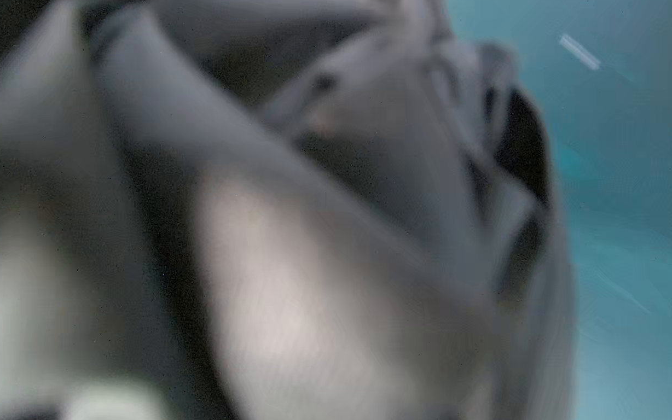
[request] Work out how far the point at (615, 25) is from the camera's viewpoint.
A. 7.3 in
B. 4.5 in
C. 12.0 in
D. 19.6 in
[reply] A
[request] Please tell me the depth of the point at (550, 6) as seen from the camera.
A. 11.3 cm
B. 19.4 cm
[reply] B
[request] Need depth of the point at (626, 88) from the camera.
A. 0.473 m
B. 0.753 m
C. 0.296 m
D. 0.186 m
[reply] D
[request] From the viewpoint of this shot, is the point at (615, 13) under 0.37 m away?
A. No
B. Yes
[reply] B
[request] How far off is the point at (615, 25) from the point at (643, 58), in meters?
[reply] 0.019 m
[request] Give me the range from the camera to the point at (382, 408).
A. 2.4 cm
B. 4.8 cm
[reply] B
